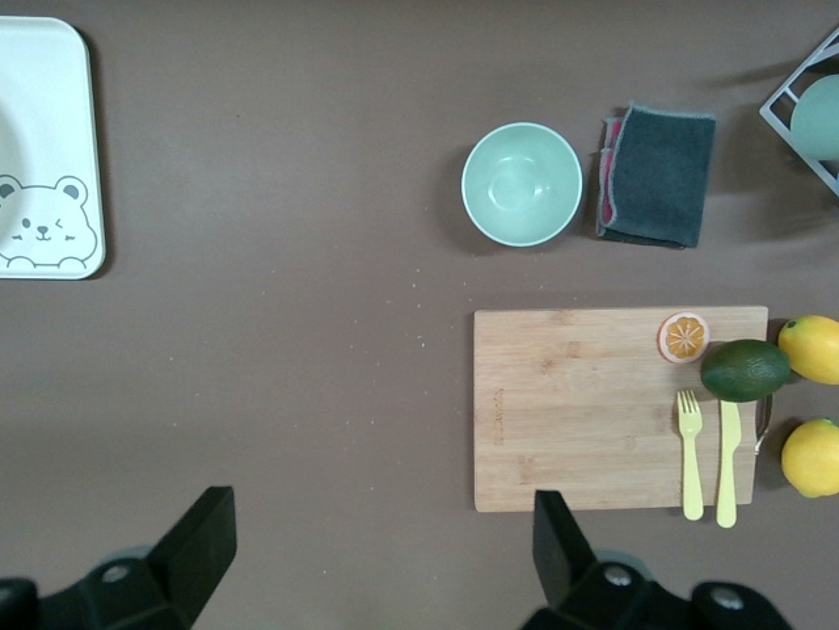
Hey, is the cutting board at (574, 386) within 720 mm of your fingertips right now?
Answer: yes
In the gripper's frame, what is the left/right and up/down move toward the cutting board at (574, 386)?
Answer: 186 mm right; 65 mm down
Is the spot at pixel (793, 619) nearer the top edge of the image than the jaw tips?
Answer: no
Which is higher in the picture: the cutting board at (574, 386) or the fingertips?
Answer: the cutting board at (574, 386)
